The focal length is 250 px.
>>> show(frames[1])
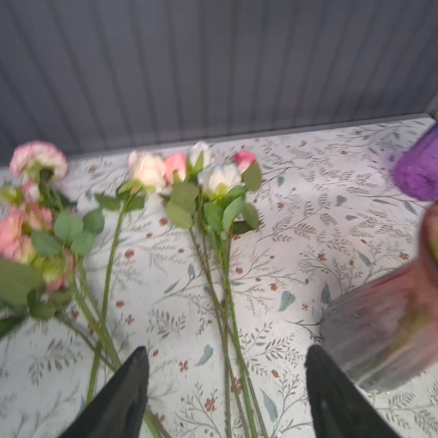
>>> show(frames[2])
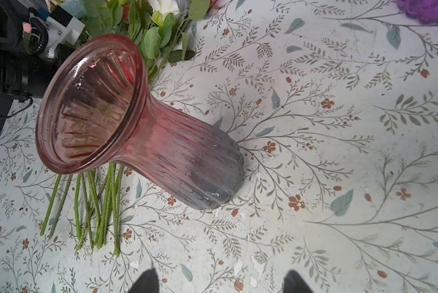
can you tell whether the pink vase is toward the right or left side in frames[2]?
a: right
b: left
b
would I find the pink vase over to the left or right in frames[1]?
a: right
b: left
a
